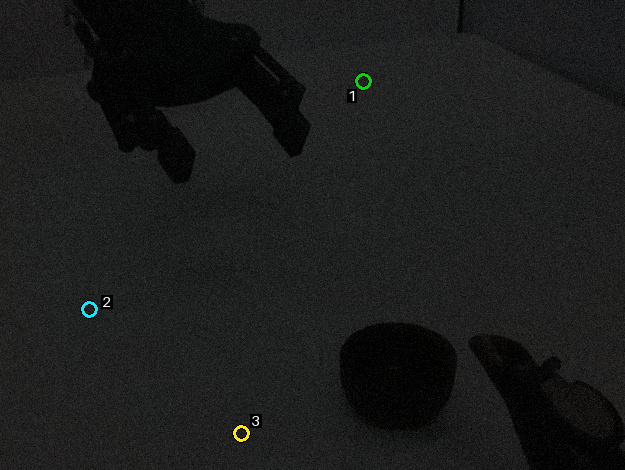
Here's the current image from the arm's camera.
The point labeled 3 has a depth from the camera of 39.0 cm.
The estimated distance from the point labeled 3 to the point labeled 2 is 13.4 cm.
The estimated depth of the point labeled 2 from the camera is 47.7 cm.
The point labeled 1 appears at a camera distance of 81.3 cm.
